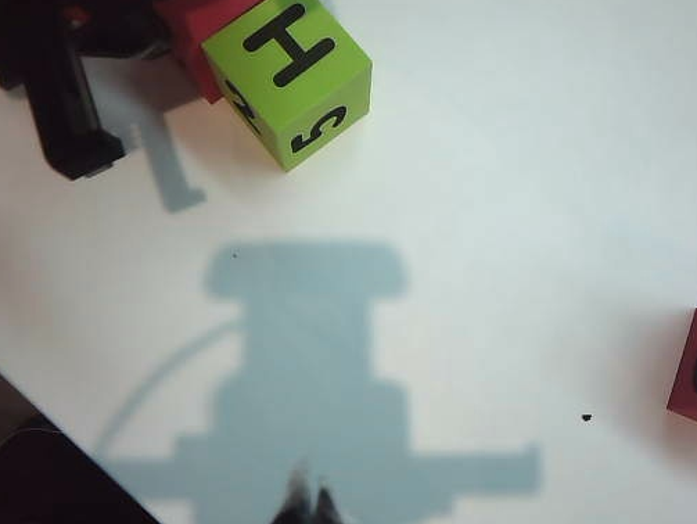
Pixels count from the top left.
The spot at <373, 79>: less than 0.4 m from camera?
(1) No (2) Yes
2
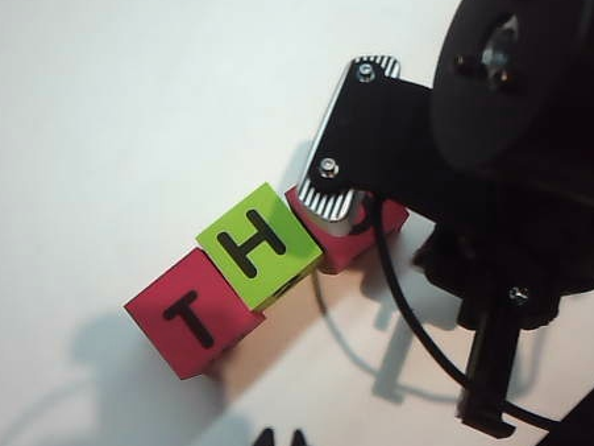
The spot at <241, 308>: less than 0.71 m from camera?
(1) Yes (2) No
1
